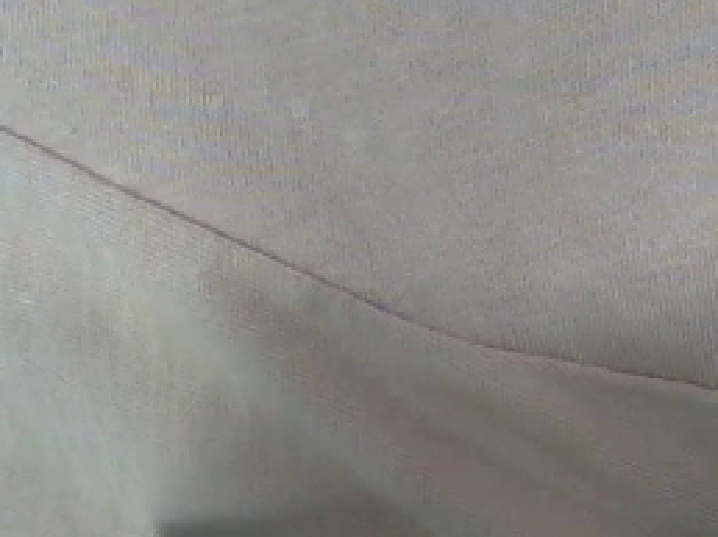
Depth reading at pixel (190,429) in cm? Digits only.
15.4

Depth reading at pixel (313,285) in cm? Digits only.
14.5

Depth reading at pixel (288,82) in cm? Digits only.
14.3

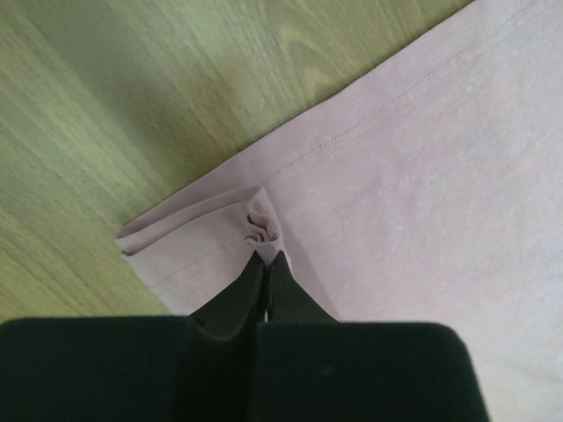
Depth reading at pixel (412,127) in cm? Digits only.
18.6

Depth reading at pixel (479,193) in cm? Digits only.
21.1

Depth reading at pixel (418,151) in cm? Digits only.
19.2

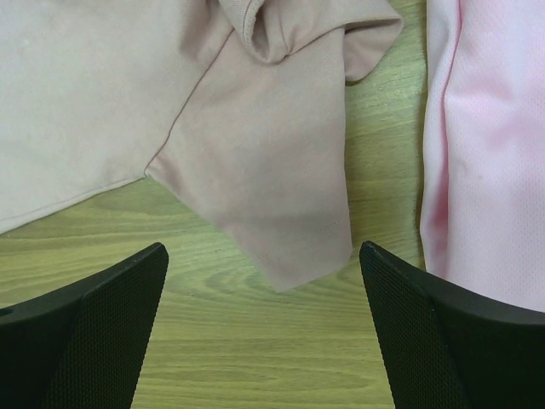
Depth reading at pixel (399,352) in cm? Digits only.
10.5

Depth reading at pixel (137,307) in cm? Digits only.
11.8

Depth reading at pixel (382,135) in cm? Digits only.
18.2

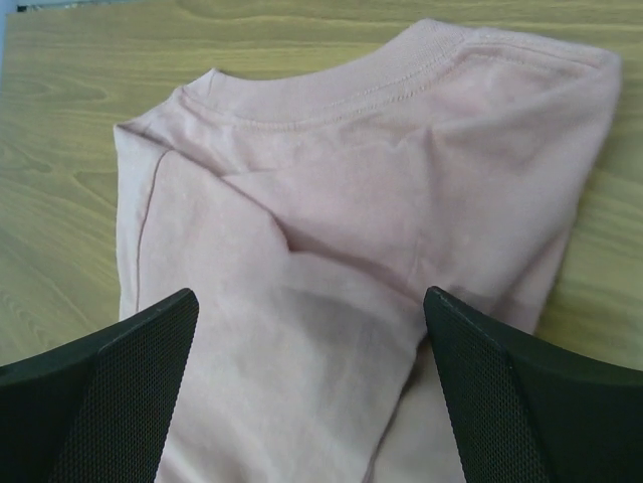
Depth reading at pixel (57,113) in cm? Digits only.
36.9

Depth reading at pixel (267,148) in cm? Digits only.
21.3

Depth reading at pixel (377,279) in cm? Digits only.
17.3

